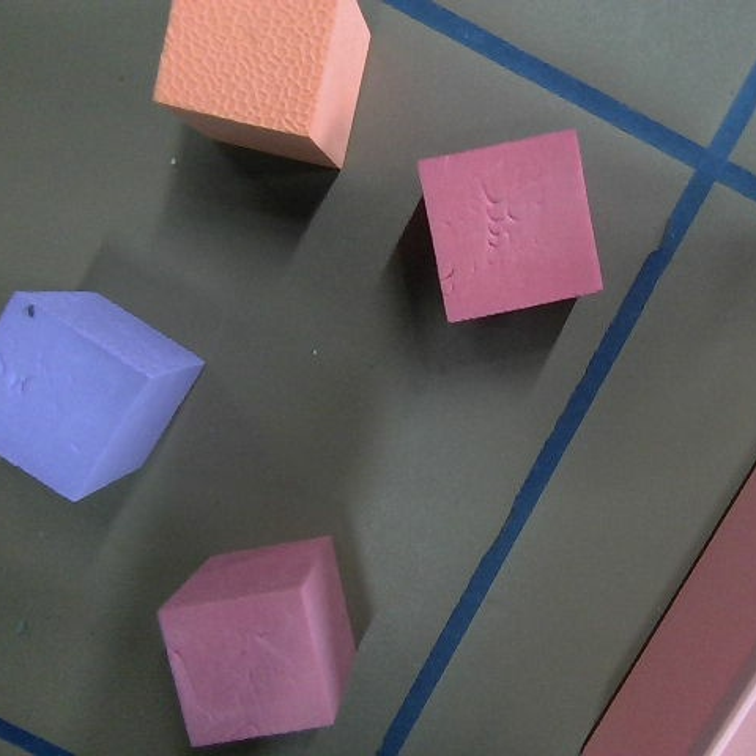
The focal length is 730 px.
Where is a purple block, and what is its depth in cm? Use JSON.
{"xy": [74, 389], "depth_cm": 28.4}
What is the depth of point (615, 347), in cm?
33.7
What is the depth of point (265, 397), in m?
0.342
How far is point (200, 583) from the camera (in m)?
0.315
